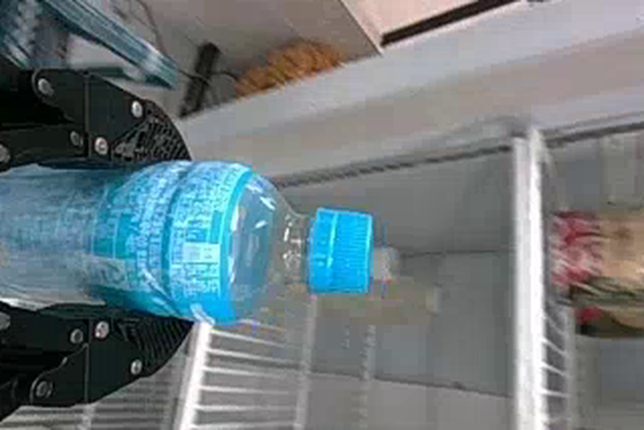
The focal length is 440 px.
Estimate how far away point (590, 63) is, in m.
0.249
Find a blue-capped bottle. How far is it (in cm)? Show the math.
Pixel: (172, 239)
Edge pixels: (163, 313), (174, 162)
Size in pixels = √((174 − 163)² + (313 − 162)²) = 151 px
Physical size ≈ 5.2 cm
Depth = focal length × physical size ÷ size in pixels = 440 × 5.2 ÷ 151 = 15.2 cm
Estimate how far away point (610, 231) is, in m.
0.266
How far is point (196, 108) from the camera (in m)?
1.340
